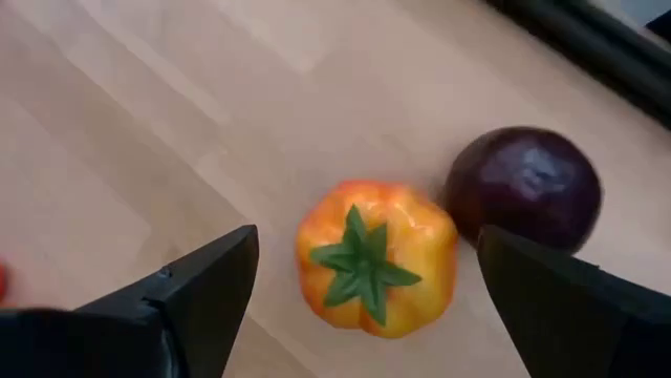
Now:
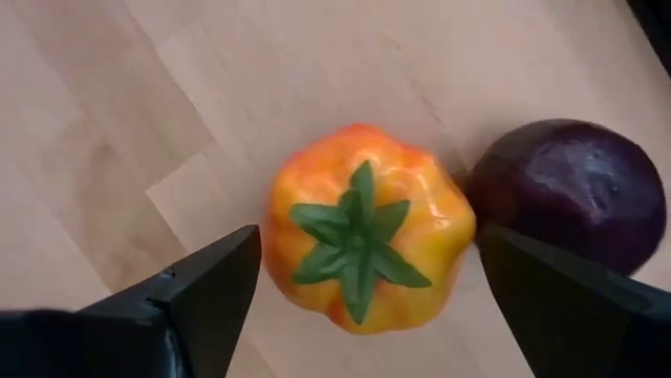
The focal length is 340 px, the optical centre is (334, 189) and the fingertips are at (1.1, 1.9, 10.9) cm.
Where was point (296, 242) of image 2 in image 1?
[320, 276]
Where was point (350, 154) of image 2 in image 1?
[342, 203]
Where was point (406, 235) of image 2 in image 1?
[398, 249]
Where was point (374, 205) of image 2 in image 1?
[366, 234]
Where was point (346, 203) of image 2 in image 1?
[347, 238]
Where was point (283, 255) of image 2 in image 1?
[313, 288]
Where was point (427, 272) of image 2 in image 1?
[422, 272]
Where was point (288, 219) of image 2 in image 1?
[310, 261]
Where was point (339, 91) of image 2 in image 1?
[328, 158]
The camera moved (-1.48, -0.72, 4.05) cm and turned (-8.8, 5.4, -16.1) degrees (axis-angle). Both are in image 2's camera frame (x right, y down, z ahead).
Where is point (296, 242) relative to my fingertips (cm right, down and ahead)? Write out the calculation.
Same point in image 1: (320, 276)
Lens distortion: small
Corrected for the turn = (320, 276) rotated by (8.8, -5.4, 16.1) degrees = (273, 212)
Shift in y = 212 − 242 = -30 px
Pixels from centre = 212 − 189 = 23 px
Depth = (focal length × move down − pixels from centre × move ahead) / shift = (340 × (-0.72) − 23 × 4.05) / (-30) = (-244.8 − 93.15) / (-30) = -337.95 / (-30) = 11.3 cm
Right of the camera = (x − centre x) × depth / focal length = (296 − 334) × 11.3 / 340 = -1.3 cm
Down from the camera = (y − centre y) × depth / focal length = (242 − 189) × 11.3 / 340 = 1.8 cm
Offset = (right, down, depth) − fingertips = (-1.3, 1.8, 11.3) − (1.1, 1.9, 10.9) = (-2.4, -0.1, 0.4) cm
Between the fingers? maybe
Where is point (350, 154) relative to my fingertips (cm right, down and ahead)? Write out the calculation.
Same point in image 1: (342, 203)
Lens distortion: small
Corrected for the turn = (342, 203) rotated by (8.8, -5.4, 16.1) degrees = (313, 148)
Shift in x = 313 − 350 = -37 px
Pixels from centre = 313 − 334 = -21 px
Depth = (focal length × move right − pixels from centre × move ahead) / shift = (340 × (-1.48) − (-21) × 4.05) / (-37) = (-503.2 − (-85.05)) / (-37) = -418.15 / (-37) = 11.3 cm
Right of the camera = (x − centre x) × depth / focal length = (350 − 334) × 11.3 / 340 = 0.5 cm
Down from the camera = (y − centre y) × depth / focal length = (154 − 189) × 11.3 / 340 = -1.2 cm
Offset = (right, down, depth) − fingertips = (0.5, -1.2, 11.3) − (1.1, 1.9, 10.9) = (-0.6, -3.1, 0.4) cm
Between the fingers? no
